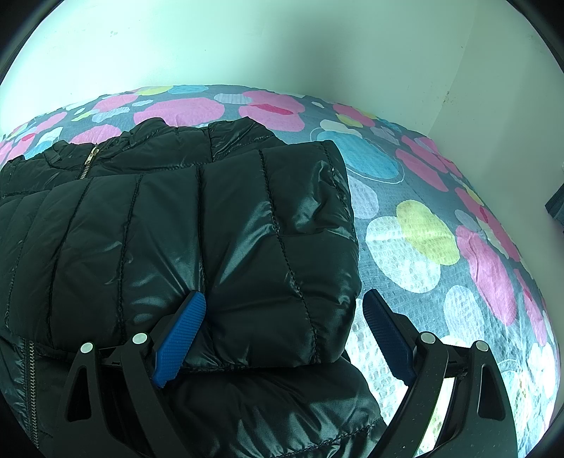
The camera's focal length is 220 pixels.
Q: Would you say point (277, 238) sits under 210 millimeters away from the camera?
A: yep
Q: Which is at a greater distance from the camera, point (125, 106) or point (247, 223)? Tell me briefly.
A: That's point (125, 106).
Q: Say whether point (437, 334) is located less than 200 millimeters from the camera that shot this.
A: yep
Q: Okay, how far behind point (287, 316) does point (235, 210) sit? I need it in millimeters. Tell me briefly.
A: Point (235, 210) is 35 millimeters farther back.
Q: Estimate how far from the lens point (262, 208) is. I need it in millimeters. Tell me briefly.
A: Roughly 132 millimeters from the viewpoint.
